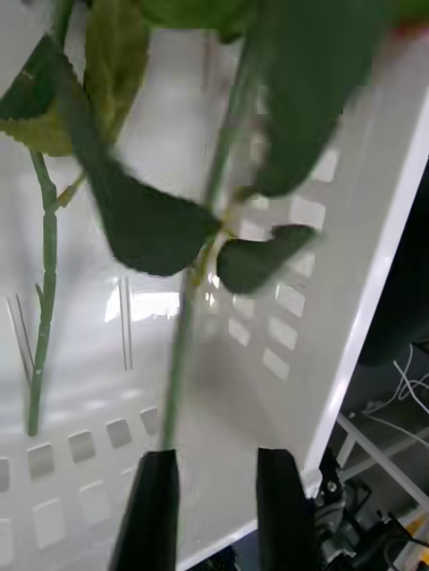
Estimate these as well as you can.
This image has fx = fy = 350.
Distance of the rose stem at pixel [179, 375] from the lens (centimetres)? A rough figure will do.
Approximately 27cm.
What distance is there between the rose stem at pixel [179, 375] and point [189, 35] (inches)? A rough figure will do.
8in or so.
